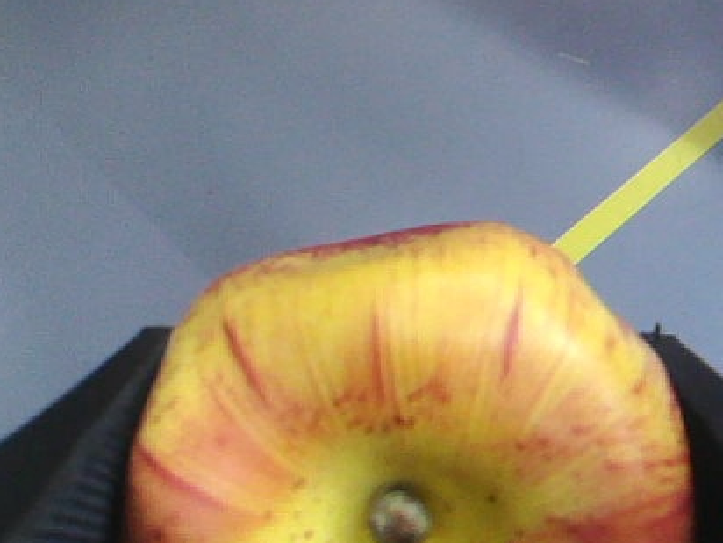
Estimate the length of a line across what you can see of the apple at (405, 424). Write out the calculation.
True size ~ 5.8 cm
Edge pixels: (141, 424), (681, 424)
Size in the image = 681 - 141 = 540 px
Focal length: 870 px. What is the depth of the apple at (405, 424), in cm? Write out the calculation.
Depth = focal length * true size / size in the image = 870 * 5.8 / 540 = 9.3 cm
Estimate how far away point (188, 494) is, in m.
0.089
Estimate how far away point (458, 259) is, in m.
0.094
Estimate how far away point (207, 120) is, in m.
1.705
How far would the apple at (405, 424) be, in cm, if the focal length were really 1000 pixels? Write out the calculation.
Depth = focal length * true size / size in the image = 1000 * 5.8 / 540 = 10.7 cm
